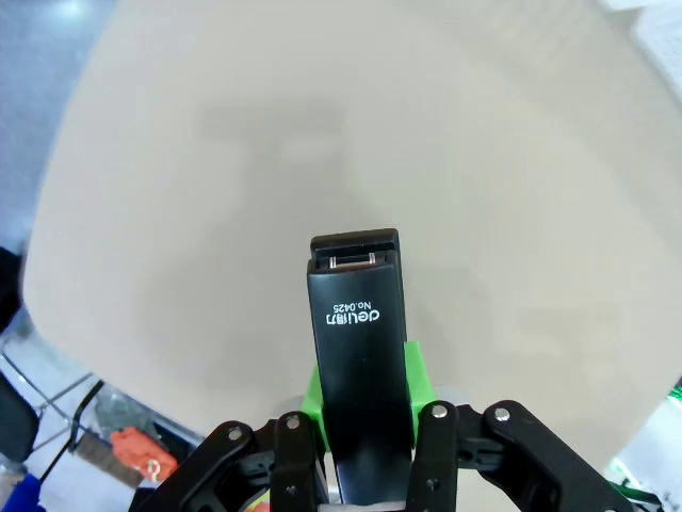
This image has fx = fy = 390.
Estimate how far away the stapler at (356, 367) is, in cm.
12.0
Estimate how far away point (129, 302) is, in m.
0.239
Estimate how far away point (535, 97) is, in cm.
20.4
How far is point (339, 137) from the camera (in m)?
0.211
